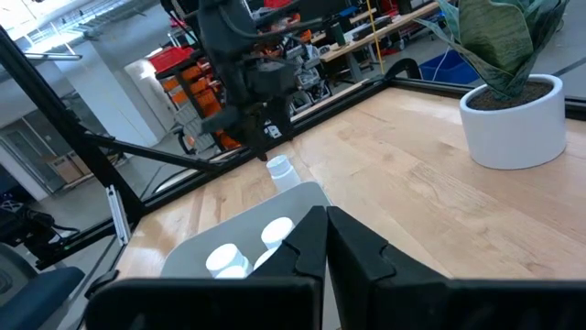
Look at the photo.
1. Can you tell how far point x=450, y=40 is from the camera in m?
0.297 meters
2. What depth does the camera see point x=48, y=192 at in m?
4.834 meters
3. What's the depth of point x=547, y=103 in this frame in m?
0.290 meters
